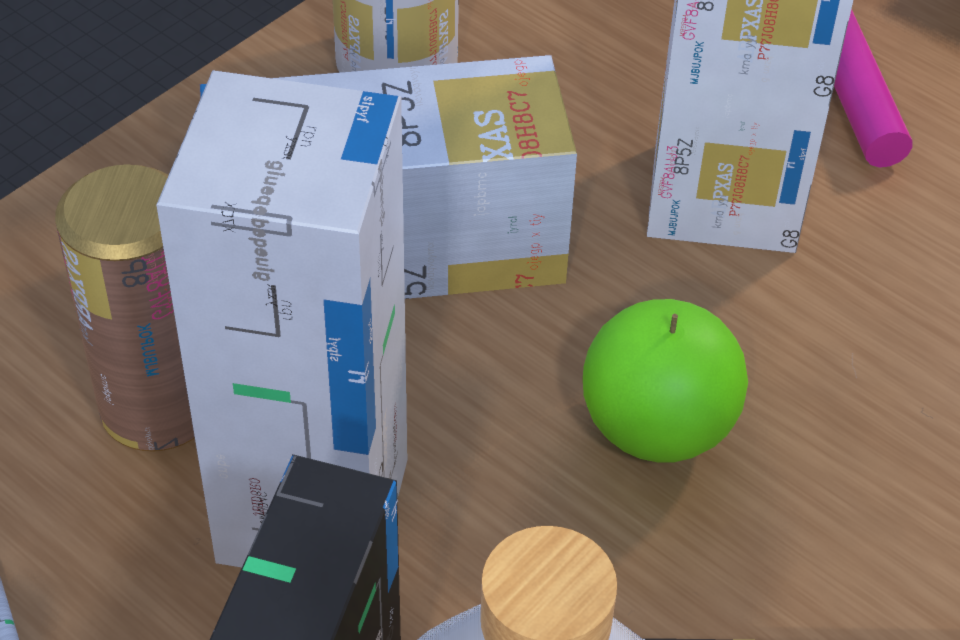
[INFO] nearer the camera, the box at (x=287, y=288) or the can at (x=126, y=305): The box
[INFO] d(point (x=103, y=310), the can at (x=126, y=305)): 1 centimeter
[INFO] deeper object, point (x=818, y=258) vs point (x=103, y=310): Point (x=818, y=258)
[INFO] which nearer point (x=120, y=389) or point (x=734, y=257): Point (x=120, y=389)
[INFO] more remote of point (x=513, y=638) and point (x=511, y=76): Point (x=511, y=76)
